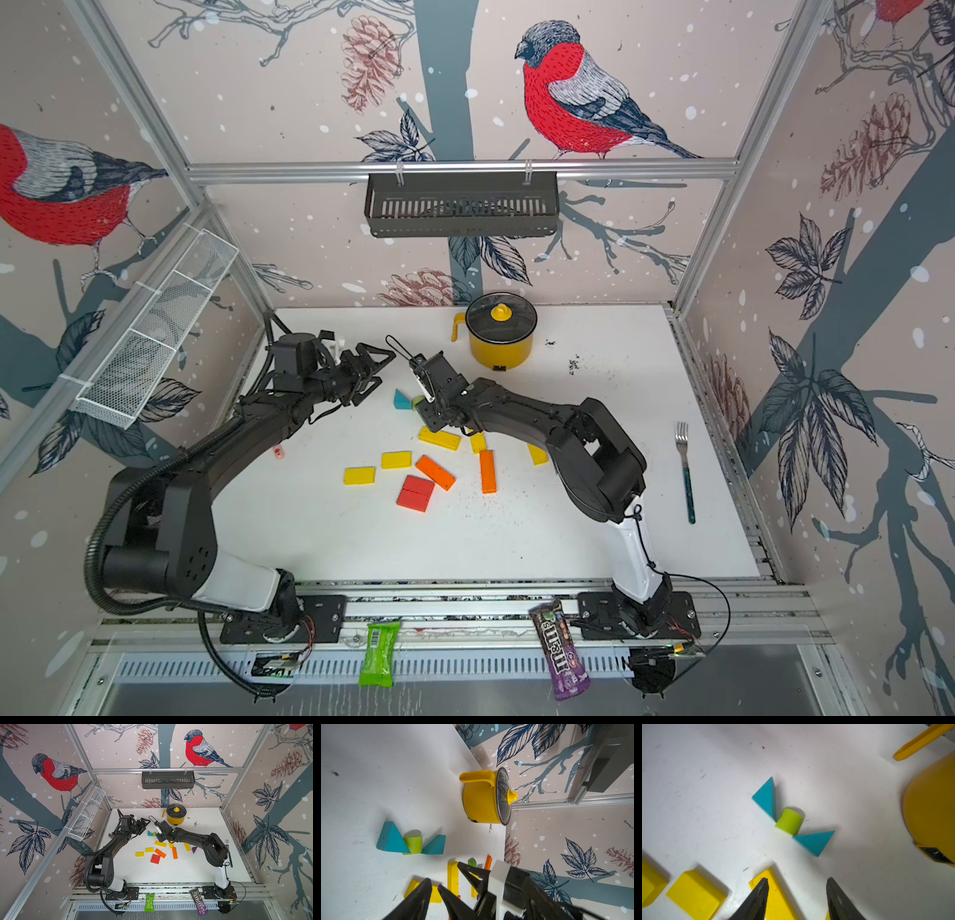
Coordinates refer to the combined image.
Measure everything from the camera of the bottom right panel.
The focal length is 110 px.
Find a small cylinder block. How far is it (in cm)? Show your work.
Pixel: (789, 821)
Endpoints: (780, 816), (800, 827)
Apparent size = √((800 − 780)² + (827 − 816)²) = 23 px
Physical size ≈ 3.3 cm
Distance from the camera = focal length × physical size ÷ apparent size = 110 × 3.3 ÷ 23 = 15.8 cm
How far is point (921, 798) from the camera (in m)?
0.15
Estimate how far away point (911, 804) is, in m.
0.17
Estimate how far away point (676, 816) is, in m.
0.17
